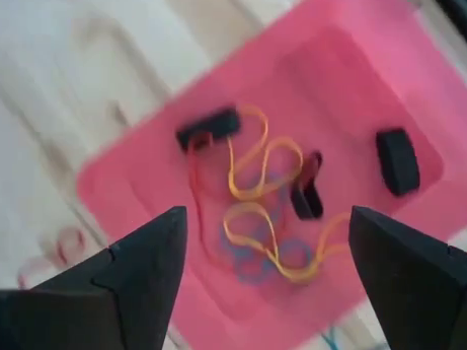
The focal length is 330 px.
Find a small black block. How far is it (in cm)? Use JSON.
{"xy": [399, 163], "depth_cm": 26.5}
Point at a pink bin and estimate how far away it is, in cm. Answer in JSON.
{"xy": [344, 73], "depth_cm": 28.6}
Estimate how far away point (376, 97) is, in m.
0.286
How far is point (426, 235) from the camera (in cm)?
8.3
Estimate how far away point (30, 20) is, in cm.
29.2
